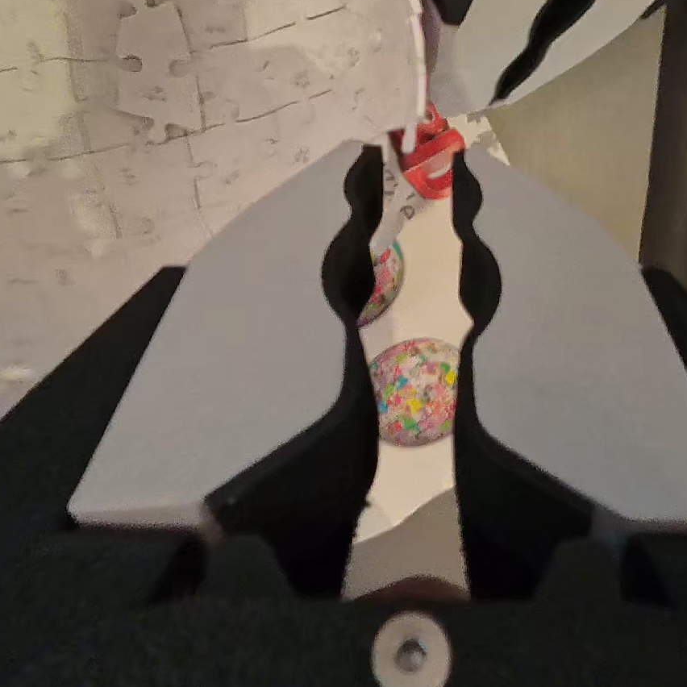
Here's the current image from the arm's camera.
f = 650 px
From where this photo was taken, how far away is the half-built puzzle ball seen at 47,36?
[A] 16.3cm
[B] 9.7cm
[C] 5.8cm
A
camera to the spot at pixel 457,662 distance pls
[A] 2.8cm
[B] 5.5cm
B
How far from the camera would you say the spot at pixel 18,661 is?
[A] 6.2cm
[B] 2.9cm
A
